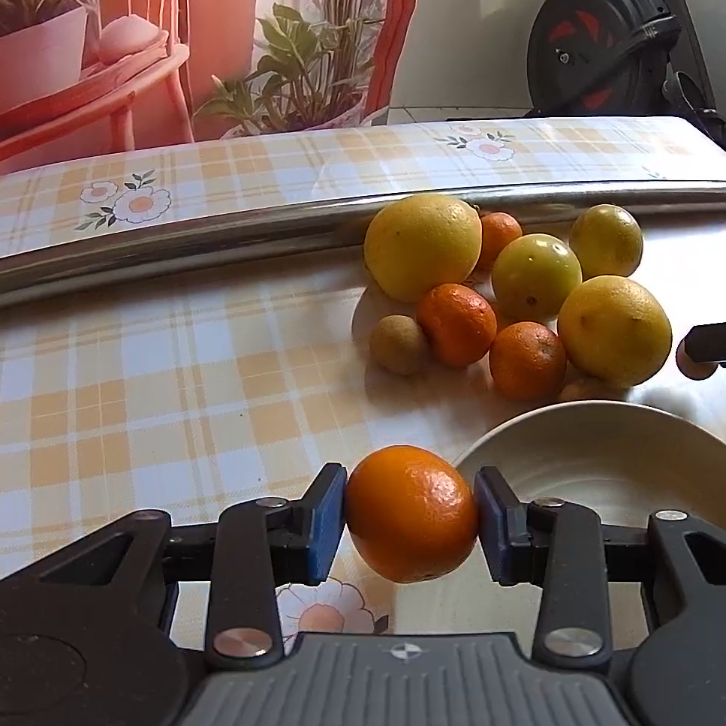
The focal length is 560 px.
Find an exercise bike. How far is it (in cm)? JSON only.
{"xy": [612, 44], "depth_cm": 104.7}
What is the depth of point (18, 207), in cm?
30.5
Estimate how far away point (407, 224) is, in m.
0.265
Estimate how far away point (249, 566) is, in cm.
7.9
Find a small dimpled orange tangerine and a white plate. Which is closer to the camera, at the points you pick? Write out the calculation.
Small dimpled orange tangerine: pixel (408, 505), depth ≈ 12.5 cm
White plate: pixel (628, 461), depth ≈ 23.9 cm
Depths: 12.5 < 23.9
Answer: small dimpled orange tangerine
